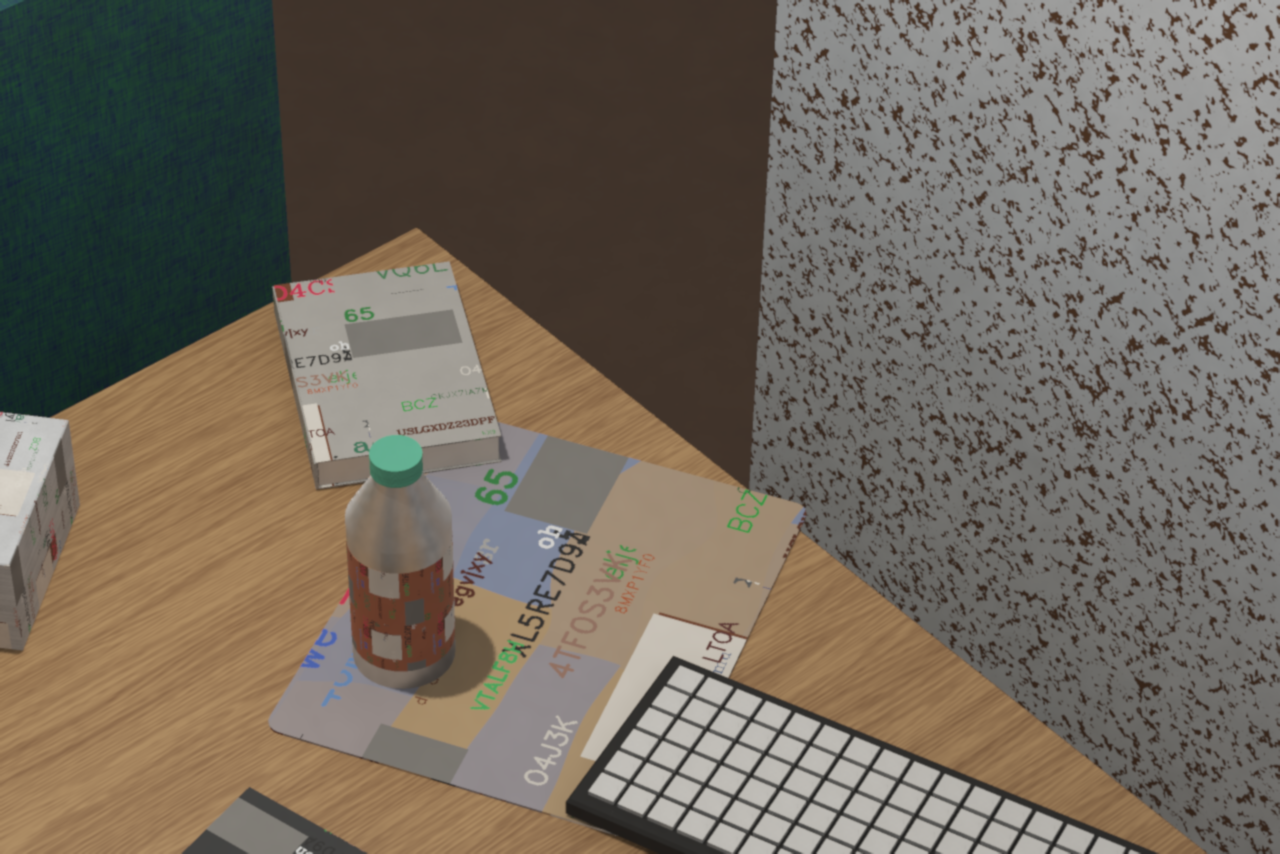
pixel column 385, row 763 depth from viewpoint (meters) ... 1.91
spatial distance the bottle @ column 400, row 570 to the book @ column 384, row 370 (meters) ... 0.27
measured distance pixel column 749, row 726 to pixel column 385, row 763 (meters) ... 0.21
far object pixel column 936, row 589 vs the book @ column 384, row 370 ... pixel column 936, row 589
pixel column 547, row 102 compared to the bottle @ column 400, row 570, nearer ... bottle @ column 400, row 570
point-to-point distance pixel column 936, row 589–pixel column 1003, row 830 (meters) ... 0.76
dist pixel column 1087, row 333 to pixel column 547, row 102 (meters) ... 1.36
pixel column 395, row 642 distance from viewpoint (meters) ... 1.93
